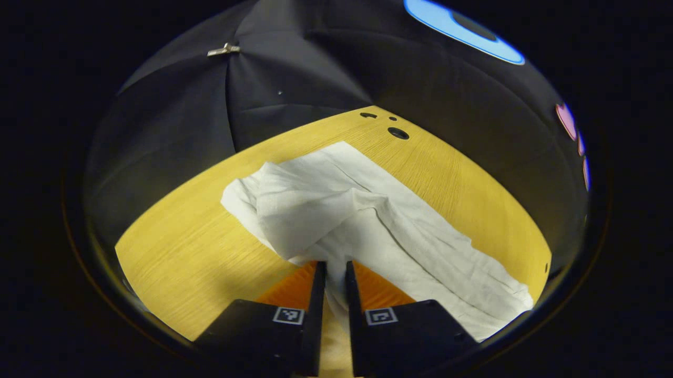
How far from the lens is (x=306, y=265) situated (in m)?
0.123

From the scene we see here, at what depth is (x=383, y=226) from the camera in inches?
6.89

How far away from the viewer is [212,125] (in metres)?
0.374

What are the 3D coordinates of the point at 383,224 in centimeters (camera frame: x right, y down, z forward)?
(5.2, 4.1, 17.6)

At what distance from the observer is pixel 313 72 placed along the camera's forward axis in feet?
1.329

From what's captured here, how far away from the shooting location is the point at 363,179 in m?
0.229

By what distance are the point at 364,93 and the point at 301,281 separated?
1.957ft

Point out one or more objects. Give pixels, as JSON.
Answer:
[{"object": "metal clip", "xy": [223, 50]}, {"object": "wooden table", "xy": [179, 252]}]

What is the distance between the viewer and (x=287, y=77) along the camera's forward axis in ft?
1.326

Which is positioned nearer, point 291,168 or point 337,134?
point 291,168

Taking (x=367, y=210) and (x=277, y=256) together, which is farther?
(x=367, y=210)

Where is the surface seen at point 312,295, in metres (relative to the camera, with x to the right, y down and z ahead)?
(-0.014, 0.071, 0.083)

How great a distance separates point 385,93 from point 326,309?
1.935 ft

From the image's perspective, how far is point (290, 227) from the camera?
15.1 centimetres

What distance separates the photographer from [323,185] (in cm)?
20.6

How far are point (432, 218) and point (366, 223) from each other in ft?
0.319

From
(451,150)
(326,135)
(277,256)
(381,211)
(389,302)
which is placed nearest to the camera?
(389,302)

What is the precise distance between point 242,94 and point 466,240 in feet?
2.231
